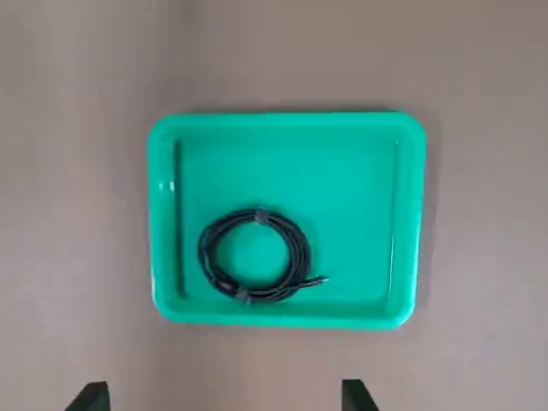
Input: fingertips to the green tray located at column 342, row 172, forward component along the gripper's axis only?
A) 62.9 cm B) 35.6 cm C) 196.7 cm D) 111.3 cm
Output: B
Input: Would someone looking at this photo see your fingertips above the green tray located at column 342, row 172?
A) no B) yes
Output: A
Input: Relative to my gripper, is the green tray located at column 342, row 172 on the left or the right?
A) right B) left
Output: A
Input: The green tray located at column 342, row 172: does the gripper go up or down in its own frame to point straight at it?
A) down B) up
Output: B
